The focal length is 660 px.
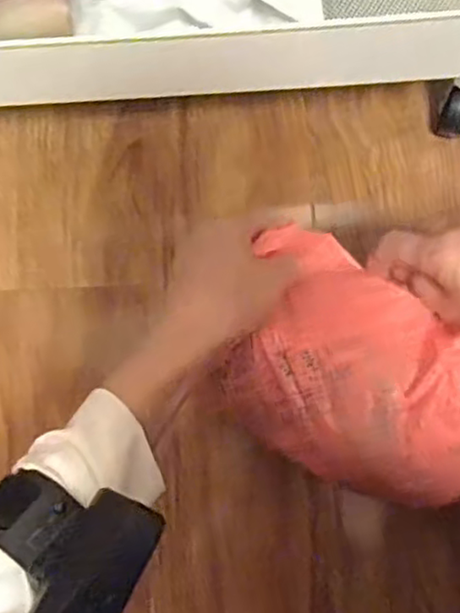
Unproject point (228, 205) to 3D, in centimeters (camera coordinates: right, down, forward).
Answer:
(-0.1, -9.0, 59.0)

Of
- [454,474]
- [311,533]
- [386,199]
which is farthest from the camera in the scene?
[386,199]

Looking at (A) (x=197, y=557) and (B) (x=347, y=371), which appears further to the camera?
(A) (x=197, y=557)

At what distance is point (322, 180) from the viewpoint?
0.586 m

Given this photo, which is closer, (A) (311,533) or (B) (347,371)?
(B) (347,371)

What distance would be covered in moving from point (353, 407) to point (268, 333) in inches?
2.65

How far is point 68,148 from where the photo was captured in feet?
1.975

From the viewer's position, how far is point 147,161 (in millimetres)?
598

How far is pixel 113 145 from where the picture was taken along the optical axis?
1.969ft

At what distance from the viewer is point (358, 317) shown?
383 millimetres

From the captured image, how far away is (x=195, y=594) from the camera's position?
518 mm

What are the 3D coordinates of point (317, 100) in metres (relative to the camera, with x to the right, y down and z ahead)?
(0.081, -0.188, 0.600)

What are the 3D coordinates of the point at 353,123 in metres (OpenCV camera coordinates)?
(0.112, -0.166, 0.594)

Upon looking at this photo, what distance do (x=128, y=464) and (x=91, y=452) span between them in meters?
0.018

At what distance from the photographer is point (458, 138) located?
0.582 meters

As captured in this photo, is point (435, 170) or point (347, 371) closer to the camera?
point (347, 371)

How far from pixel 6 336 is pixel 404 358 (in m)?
0.356

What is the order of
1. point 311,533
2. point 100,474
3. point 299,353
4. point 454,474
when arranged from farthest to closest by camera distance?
1. point 311,533
2. point 299,353
3. point 454,474
4. point 100,474

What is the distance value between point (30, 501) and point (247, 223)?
0.346 meters

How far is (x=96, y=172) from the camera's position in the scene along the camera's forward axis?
597mm

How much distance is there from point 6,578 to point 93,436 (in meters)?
0.070

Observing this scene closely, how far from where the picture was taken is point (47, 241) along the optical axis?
23.15 inches

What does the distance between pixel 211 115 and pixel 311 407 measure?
0.331m
